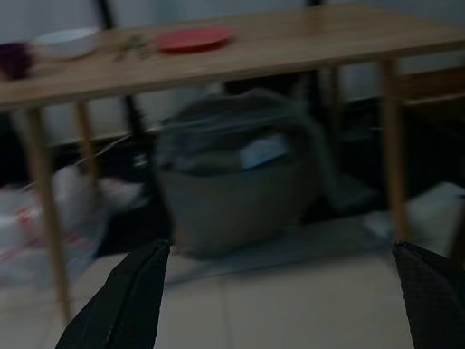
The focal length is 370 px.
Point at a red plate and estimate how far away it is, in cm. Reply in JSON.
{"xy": [193, 38], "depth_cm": 86.5}
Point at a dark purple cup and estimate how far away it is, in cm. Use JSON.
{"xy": [7, 57], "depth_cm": 74.8}
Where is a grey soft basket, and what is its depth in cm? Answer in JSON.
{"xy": [240, 187], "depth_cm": 97.7}
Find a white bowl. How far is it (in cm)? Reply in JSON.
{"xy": [67, 40], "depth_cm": 84.2}
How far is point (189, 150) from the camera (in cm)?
103.1
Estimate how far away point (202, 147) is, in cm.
102.7
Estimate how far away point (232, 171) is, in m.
0.961
